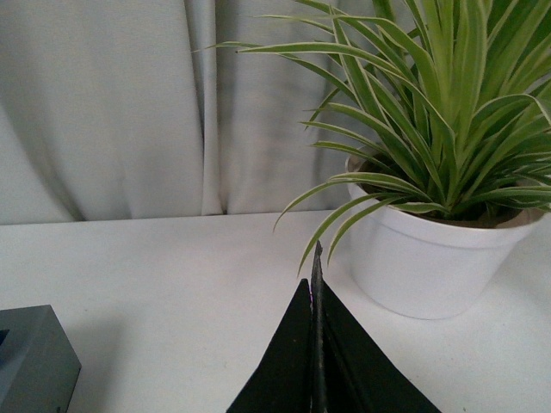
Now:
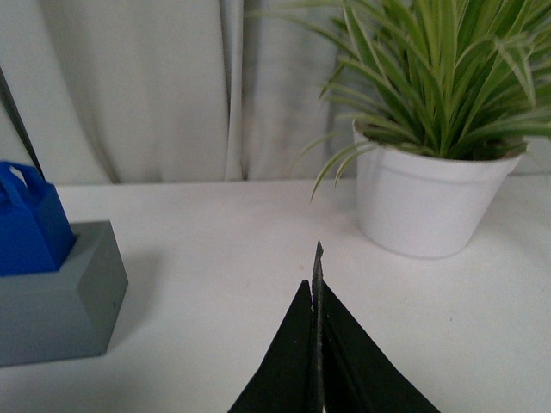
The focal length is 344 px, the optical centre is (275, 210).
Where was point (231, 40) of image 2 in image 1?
[202, 65]
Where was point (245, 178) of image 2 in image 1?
[225, 212]
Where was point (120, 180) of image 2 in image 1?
[83, 215]
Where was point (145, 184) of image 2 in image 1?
[111, 220]
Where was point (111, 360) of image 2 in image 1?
out of view
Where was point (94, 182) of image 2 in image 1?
[51, 220]
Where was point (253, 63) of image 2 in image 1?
[230, 89]
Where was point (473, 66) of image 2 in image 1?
[496, 116]
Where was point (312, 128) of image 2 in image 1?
[299, 158]
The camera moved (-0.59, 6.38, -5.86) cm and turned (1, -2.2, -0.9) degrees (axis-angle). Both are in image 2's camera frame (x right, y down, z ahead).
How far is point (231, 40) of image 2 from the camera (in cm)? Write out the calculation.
Same point in image 1: (202, 65)
Lens distortion: small
With the camera's turn undone = (202, 65) rotated by (-1, 2.2, 0.9) degrees = (218, 72)
Parallax in y = 72 - 40 = 32 px
Pixels from centre = 72 - 210 = -138 px
Depth = (focal length × move down - pixels from centre × move ahead) / parallax = (344 × 6.38 - (-138) × (-5.86)) / 32 = (2194.72 - 808.68) / 32 = 1386.04 / 32 = 43.3 cm
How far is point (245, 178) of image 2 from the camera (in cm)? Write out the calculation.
Same point in image 1: (225, 212)
Lens distortion: small
With the camera's turn undone = (225, 212) rotated by (-1, 2.2, 0.9) degrees = (238, 217)
Parallax in y = 217 - 178 = 39 px
Pixels from centre = 217 - 210 = 7 px
Depth = (focal length × move down - pixels from centre × move ahead) / parallax = (344 × 6.38 - 7 × (-5.86)) / 39 = (2194.72 - (-41.02)) / 39 = 2235.74 / 39 = 57.3 cm
